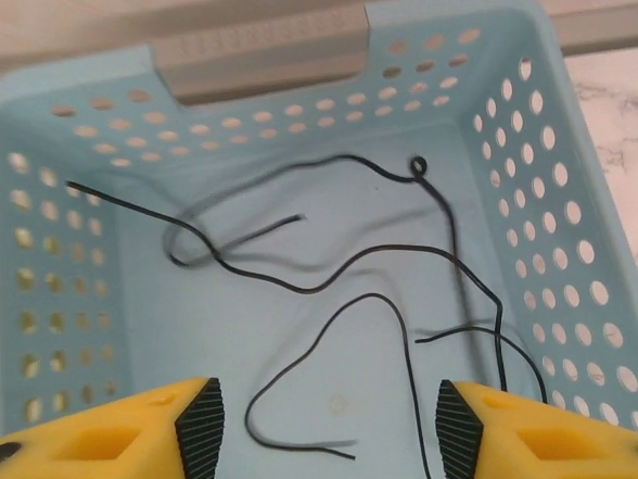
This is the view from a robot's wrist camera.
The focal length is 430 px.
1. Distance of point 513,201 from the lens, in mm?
188 mm
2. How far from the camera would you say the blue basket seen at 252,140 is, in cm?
21.5 cm
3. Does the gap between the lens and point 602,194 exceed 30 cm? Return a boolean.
False
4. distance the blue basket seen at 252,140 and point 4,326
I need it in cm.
12.8 cm
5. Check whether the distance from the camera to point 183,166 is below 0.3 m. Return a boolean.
True
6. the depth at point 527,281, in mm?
188 mm
